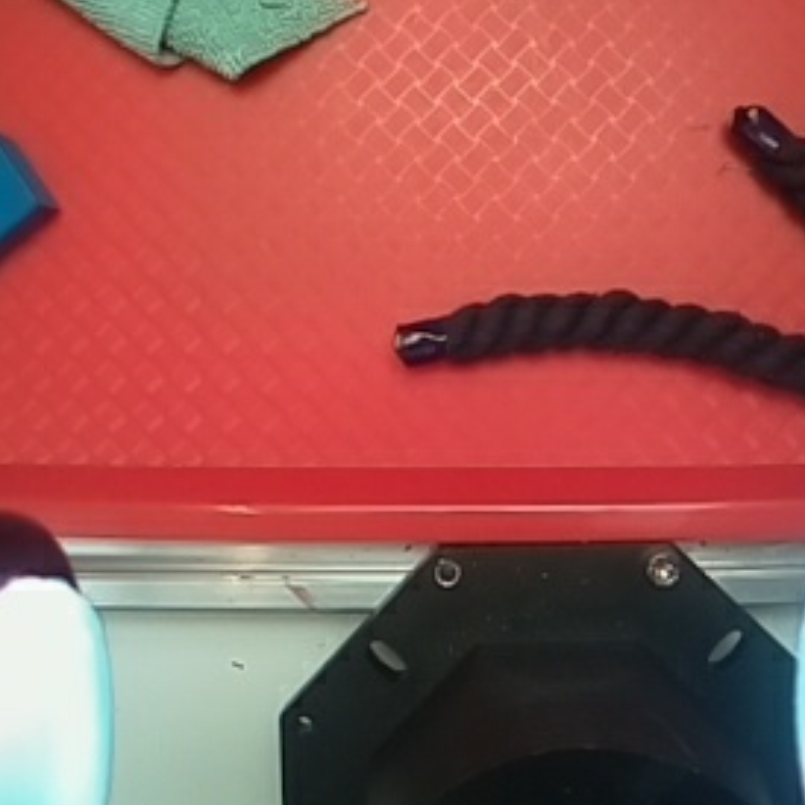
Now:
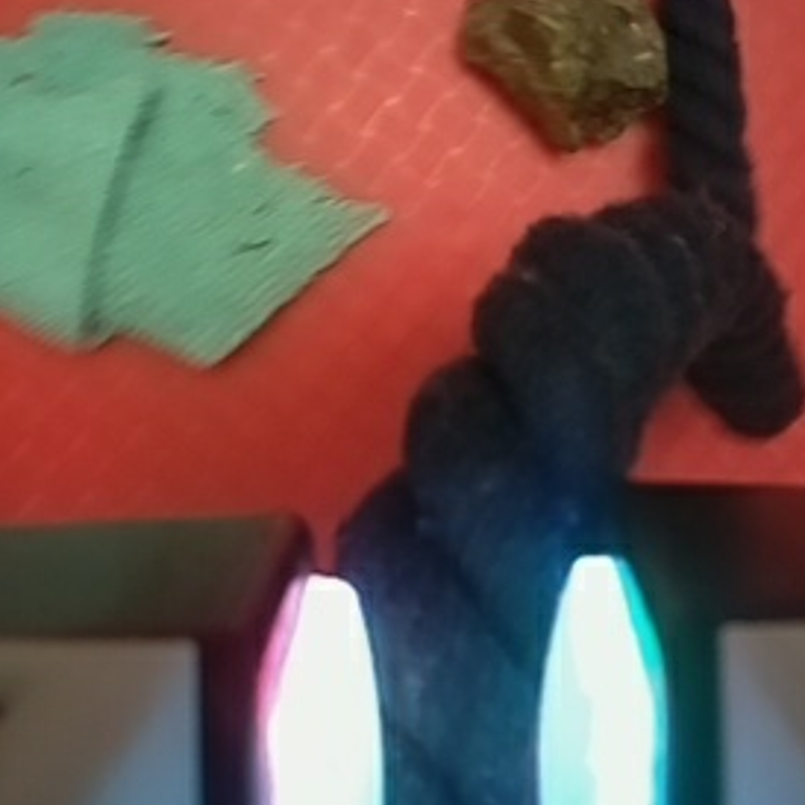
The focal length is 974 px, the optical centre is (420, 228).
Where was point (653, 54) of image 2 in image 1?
out of view
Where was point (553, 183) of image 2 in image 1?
out of view
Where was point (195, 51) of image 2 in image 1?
out of view
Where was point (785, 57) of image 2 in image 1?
out of view
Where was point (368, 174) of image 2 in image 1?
out of view
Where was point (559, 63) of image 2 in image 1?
out of view
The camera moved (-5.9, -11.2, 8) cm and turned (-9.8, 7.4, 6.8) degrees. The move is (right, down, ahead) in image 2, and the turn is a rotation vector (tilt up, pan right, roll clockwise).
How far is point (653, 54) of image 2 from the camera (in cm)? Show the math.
In image 1: out of view, so can't triangulate
Depth ≈ 18.6 cm
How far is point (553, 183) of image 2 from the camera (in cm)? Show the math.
In image 1: out of view, so can't triangulate
Depth ≈ 20.4 cm
